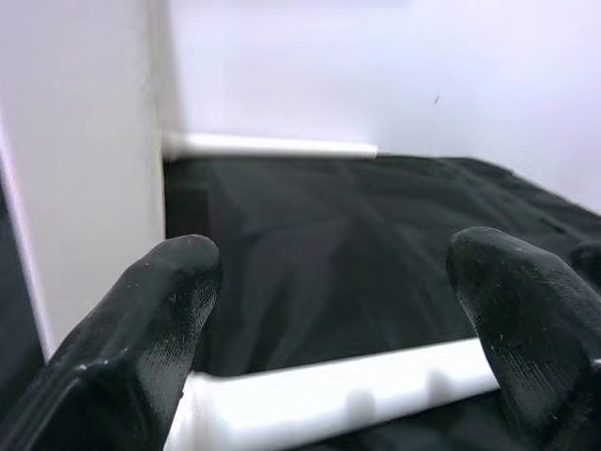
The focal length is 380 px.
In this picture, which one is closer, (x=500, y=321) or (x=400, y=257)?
(x=500, y=321)

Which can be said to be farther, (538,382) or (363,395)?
(363,395)

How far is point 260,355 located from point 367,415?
0.234ft

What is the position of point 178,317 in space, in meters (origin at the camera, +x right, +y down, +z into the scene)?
(-0.023, 0.017, 0.071)

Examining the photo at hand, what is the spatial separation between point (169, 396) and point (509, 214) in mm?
523

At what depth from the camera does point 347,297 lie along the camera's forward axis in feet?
0.960

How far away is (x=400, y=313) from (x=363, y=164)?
14.88 inches

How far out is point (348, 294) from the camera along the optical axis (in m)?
0.295

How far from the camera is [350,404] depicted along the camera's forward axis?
0.191m

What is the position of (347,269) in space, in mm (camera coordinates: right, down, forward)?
(38, 36, 328)

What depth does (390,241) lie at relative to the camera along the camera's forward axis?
0.383 metres

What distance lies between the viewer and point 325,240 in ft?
1.215

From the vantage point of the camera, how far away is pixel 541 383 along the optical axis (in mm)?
65

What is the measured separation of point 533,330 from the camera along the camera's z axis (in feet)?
0.217

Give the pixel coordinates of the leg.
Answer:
(338, 399)

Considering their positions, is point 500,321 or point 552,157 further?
point 552,157

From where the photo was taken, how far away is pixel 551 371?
62 millimetres

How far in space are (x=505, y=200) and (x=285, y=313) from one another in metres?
0.425
